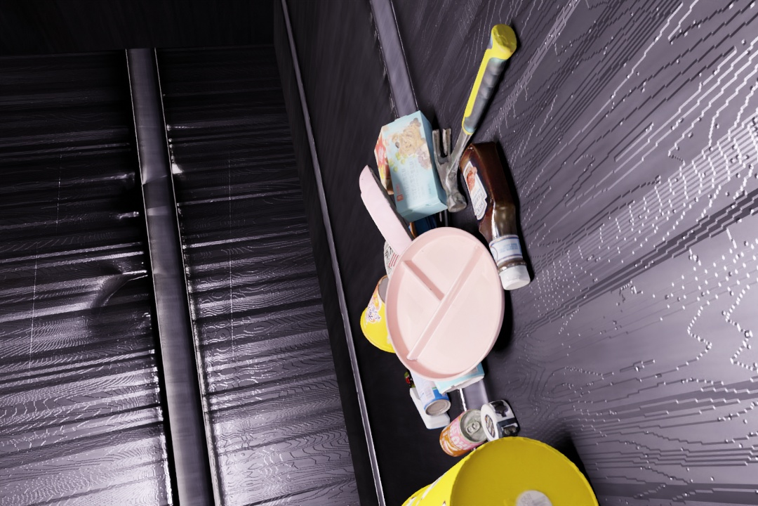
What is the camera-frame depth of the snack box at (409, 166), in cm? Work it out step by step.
Edge pixels: (402, 116), (423, 217)
Actual size across the line of sight: about 17.1 cm
Apparent size = sqrt((423 - 402)^2 + (217 - 116)^2) = 103 px
Focal length: about 640 px
Distance from the camera = focal length * actual size / apparent size = 640 * 17.1 / 103 = 106.3 cm
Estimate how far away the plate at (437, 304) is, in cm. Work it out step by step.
Edge pixels: (443, 226), (442, 380)
Actual size across the line of sight: about 23.1 cm
Apparent size = sqrt((443 - 442)^2 + (380 - 226)^2) = 154 px
Distance from the camera = focal length * actual size / apparent size = 640 * 23.1 / 154 = 96.0 cm
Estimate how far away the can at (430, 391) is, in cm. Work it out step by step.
Edge pixels: (412, 372), (437, 415)
Actual size across the line of sight: about 9.9 cm
Apparent size = sqrt((437 - 412)^2 + (415 - 372)^2) = 50 px
Distance from the camera = focal length * actual size / apparent size = 640 * 9.9 / 50 = 126.7 cm
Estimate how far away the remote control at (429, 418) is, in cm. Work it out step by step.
Edge pixels: (413, 387), (435, 429)
Actual size across the line of sight: about 9.7 cm
Apparent size = sqrt((435 - 413)^2 + (429 - 387)^2) = 47 px
Distance from the camera = focal length * actual size / apparent size = 640 * 9.7 / 47 = 132.1 cm
